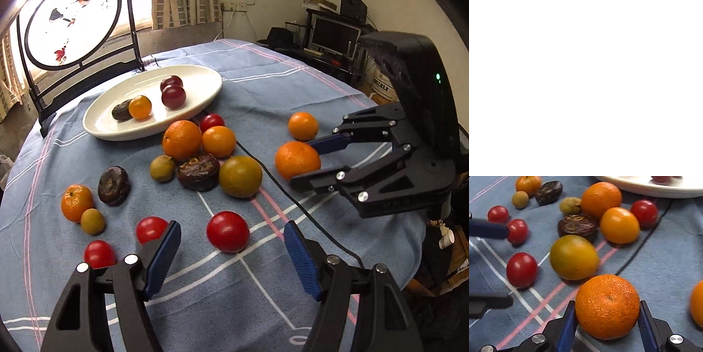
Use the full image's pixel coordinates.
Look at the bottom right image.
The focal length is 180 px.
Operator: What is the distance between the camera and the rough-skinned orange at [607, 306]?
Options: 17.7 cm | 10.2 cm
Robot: 10.2 cm
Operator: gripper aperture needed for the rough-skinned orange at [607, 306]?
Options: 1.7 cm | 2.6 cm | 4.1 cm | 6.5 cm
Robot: 4.1 cm
